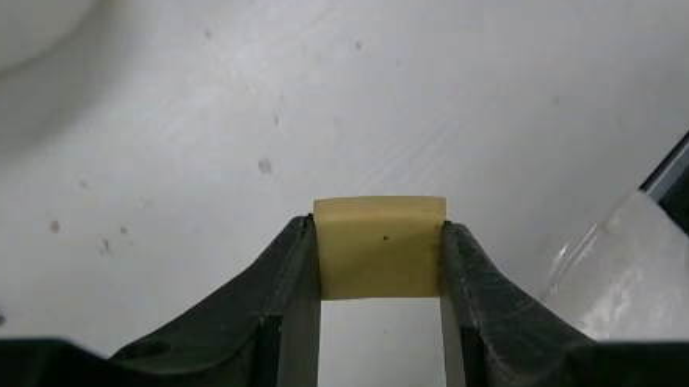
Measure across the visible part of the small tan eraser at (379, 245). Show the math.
Real span ≈ 2.4 cm
Endpoints: (379, 198), (379, 296)
Apparent span = 296 − 198 = 98 px
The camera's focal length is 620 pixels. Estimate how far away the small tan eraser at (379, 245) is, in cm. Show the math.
Distance from the camera = focal length × real span ÷ apparent span = 620 × 2.4 ÷ 98 = 15.2 cm
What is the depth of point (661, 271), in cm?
36.4
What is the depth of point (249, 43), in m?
0.348
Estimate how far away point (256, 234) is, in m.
0.325
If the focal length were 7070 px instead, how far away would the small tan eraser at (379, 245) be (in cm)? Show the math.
Distance from the camera = focal length × real span ÷ apparent span = 7070 × 2.4 ÷ 98 = 173.1 cm
